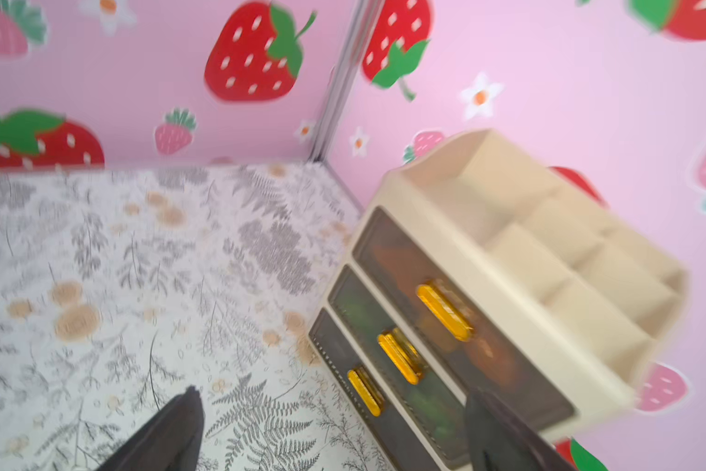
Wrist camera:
- What is the forward (approach-axis) distance from the jaw tips to the bottom drawer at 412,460? (Unit: centimetres) Answer in a sentence.
- Depth-wise, along the approach, the bottom drawer lies in front of the fingers by 13.1 centimeters.
- Teleop question: on the wrist feed, do I drive up or down to aim at the bottom drawer? Answer in a sentence.
- For pointing at the bottom drawer, the required shift in the wrist image is down.
- How far apart sideways are the gripper tips and the bottom drawer, and in what direction? (Unit: centimetres) Answer in a sentence.
- Relative to the jaws, the side-to-side position of the bottom drawer is 8.4 centimeters right.
- How much space is there between your fingertips and the gold handle at 434,300? (Unit: centimetres) Answer in a sentence.
- The gold handle at 434,300 lies roughly 18.3 centimeters from the fingertips.
